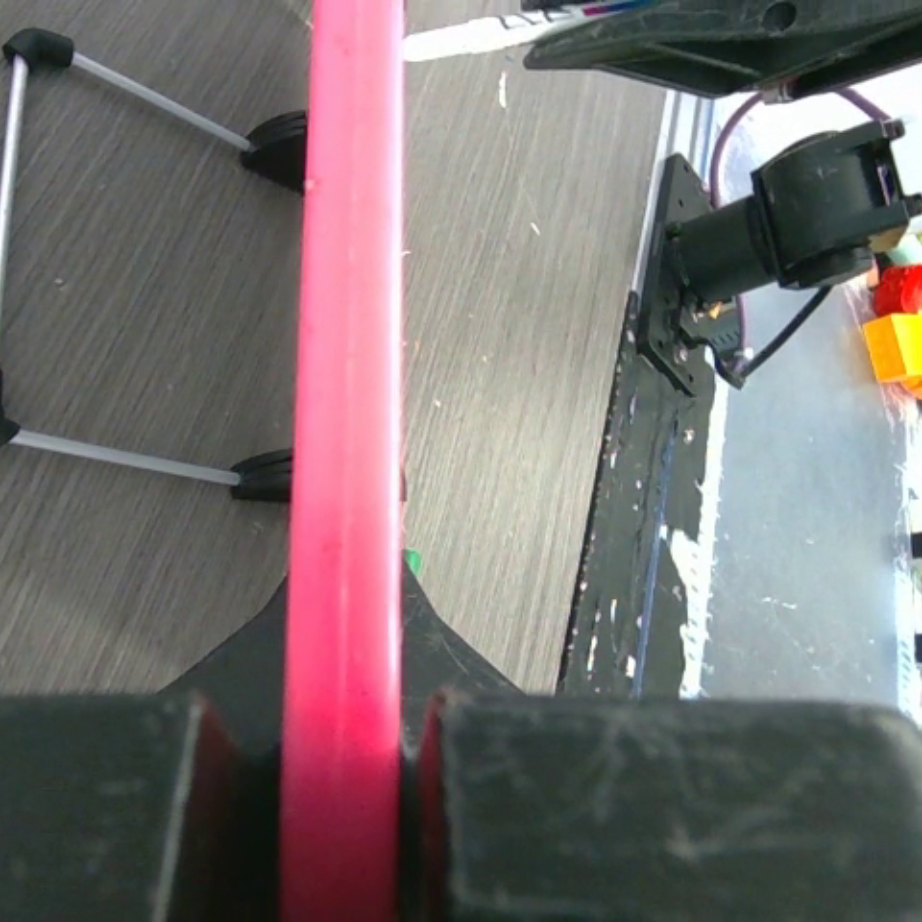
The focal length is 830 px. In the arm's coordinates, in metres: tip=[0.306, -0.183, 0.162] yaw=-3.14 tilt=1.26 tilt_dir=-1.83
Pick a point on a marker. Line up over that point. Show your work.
Marker: at (488, 37)
Where the gripper would land: (45, 630)
Gap right in the picture ~ 0.079 m
Gap up in the picture ~ 0.187 m
Picture right, in the arm's axes = (cos(yaw), sin(yaw)) = (cos(-3.14), sin(-3.14)) = (-1.000, -0.002)
Picture up, in the arm's axes = (-sin(yaw), cos(yaw)) = (0.002, -1.000)
Move = gap right * picture right + gap up * picture up = 0.079 * (-1.000, -0.002) + 0.187 * (0.002, -1.000) = (-0.079, -0.187) m
New position = tip + move = (0.306, -0.183) + (-0.079, -0.187) = (0.227, -0.370) m
Length of the move = sqrt((-0.079)**2 + (-0.187)**2) = 0.203 m
Already lined up (within 0.02 m)? 0.203 >= 0.02, so no
